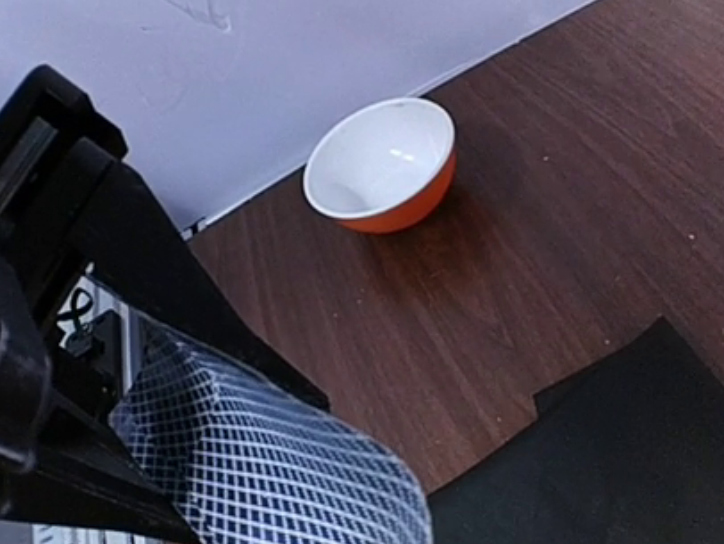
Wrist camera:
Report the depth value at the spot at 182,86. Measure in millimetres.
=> 543 mm
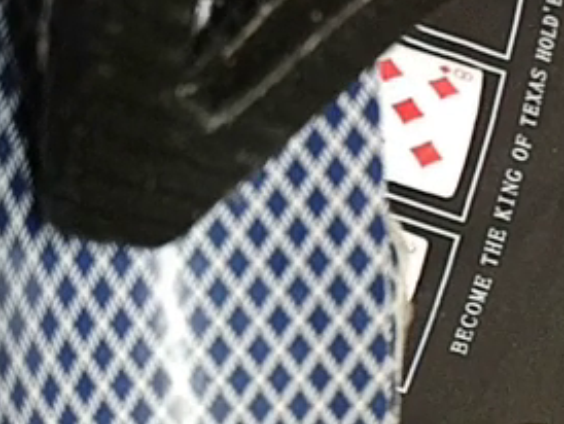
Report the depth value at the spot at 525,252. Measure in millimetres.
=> 294 mm
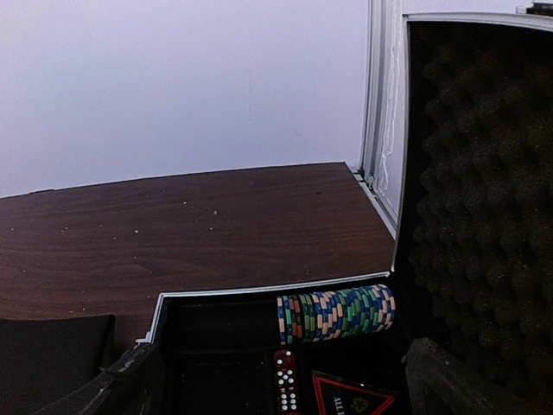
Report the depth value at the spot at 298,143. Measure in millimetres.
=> 505 mm
